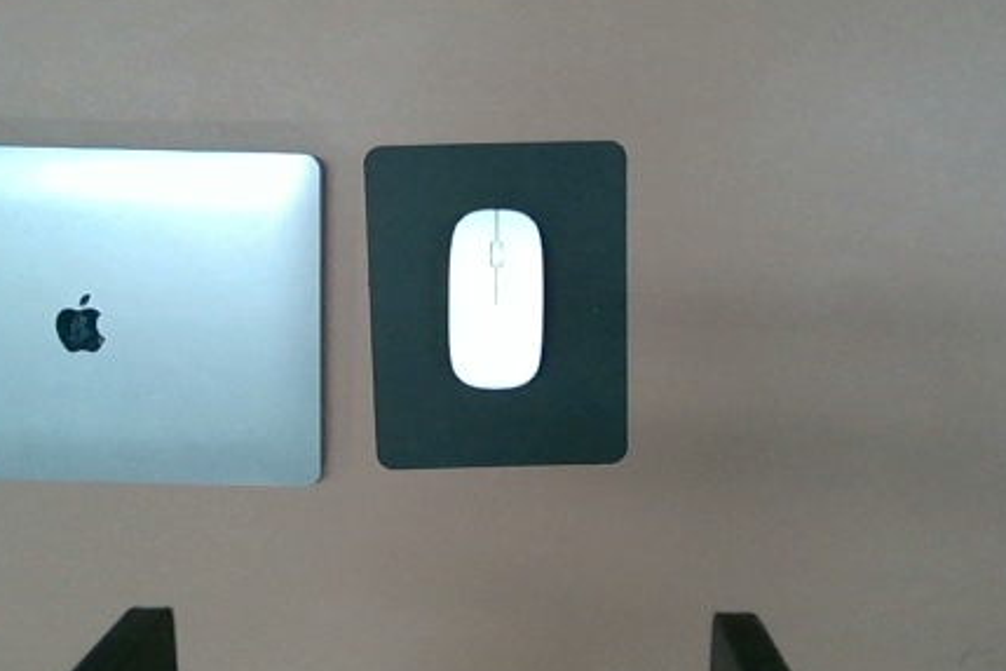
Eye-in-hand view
<question>The laptop is bigger than the mouse in real life: false or true?</question>
<answer>true</answer>
<question>When sorting by increasing size, is it an error if the laptop comes earlier than the mouse?</question>
<answer>yes</answer>
<question>In a horizontally flipped copy of this image, which side of the laptop would the mouse be on, right or left?</question>
<answer>left</answer>
<question>Suppose the mouse slid a tiny bit left within the picture. Would its on-screen distance from the laptop grow?</question>
<answer>no</answer>
